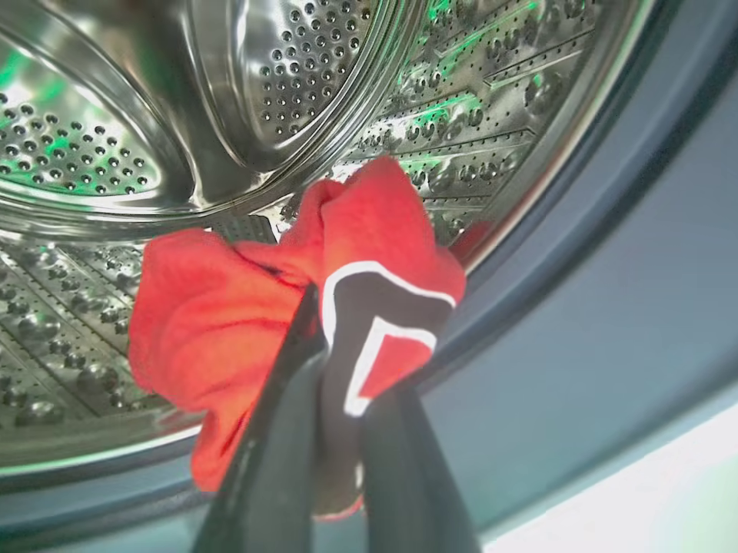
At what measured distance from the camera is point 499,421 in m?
0.160

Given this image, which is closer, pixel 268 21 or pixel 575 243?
pixel 575 243

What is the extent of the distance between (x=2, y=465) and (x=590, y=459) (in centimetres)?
22.5

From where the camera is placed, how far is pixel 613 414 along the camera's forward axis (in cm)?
13.7

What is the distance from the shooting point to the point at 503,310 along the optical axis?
17.4 cm

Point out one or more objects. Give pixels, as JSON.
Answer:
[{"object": "steel drum", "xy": [11, 138]}, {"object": "lettered garment", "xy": [218, 322]}]

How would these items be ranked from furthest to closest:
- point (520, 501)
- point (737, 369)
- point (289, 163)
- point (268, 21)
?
point (289, 163), point (268, 21), point (520, 501), point (737, 369)

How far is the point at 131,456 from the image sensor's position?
0.168 m

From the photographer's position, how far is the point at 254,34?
334 millimetres

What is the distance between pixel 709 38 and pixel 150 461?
10.20 inches

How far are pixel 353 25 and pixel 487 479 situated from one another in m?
0.380

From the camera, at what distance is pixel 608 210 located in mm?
143

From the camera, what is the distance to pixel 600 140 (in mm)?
145

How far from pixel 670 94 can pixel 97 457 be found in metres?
0.262

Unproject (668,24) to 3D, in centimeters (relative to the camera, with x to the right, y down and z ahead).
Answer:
(9.6, -8.1, 12.1)

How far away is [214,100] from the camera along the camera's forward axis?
356 millimetres

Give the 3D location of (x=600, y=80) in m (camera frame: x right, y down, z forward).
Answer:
(0.088, -0.075, 0.146)

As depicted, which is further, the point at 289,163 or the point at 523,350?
the point at 289,163
